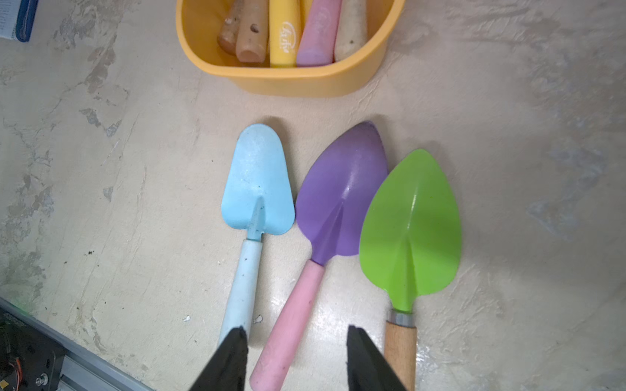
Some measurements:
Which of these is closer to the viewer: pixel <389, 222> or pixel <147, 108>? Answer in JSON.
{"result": "pixel <389, 222>"}
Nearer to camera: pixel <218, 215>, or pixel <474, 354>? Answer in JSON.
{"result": "pixel <474, 354>"}
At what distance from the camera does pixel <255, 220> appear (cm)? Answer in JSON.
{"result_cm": 22.8}
